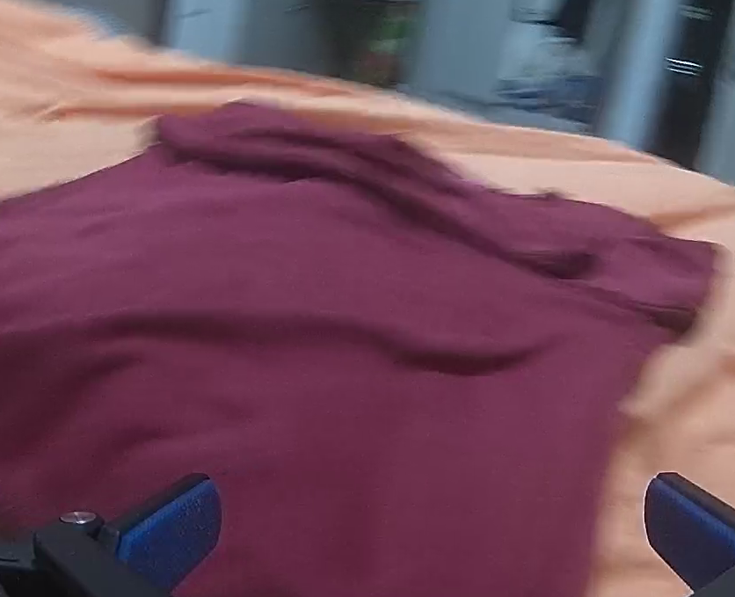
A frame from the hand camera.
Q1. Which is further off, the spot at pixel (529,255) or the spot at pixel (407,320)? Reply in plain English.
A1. The spot at pixel (529,255).

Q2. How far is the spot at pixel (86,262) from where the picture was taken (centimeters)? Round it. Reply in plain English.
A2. That's 30 cm.

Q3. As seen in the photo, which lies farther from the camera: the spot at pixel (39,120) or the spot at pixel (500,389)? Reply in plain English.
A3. the spot at pixel (39,120)

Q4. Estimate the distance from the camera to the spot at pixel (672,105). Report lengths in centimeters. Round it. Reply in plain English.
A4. Close to 273 cm.

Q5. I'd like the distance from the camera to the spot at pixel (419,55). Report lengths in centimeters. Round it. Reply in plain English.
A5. Roughly 285 cm from the viewpoint.

